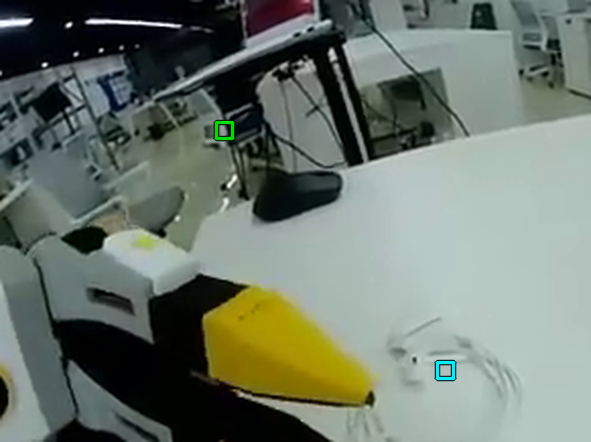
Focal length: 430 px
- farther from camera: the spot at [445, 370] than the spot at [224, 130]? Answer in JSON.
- {"result": false}
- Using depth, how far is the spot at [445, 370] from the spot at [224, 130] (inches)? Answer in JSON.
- {"result_in": 109.6}
